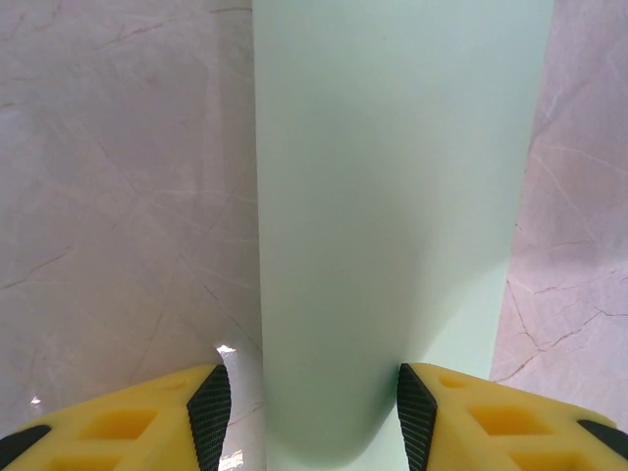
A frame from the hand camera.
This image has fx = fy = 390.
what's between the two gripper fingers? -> the pale green sheet
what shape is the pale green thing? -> It's a long strip with fairly straight sides that looks curved or folded over near the gripper.
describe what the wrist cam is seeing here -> A yellow gripper with black tips is positioned around a smooth pale green sheet or strip lying on a glossy, veined stone-look surface.
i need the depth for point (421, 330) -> The camera is 4.4 inches from point (421, 330).
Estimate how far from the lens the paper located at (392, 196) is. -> Depth: 3.7 inches.
